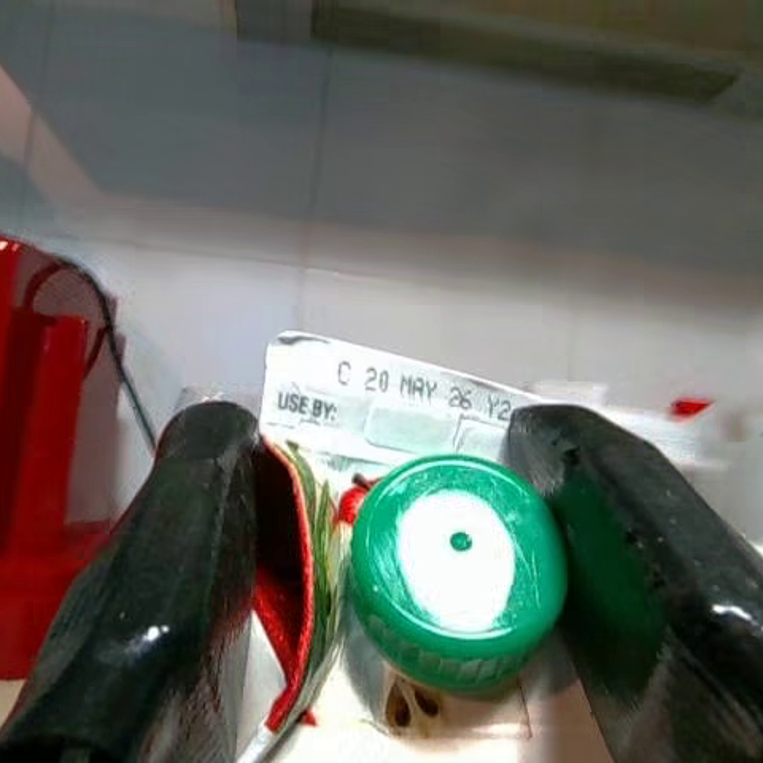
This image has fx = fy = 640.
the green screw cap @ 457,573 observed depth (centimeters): 7.7
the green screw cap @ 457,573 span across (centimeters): 2.6
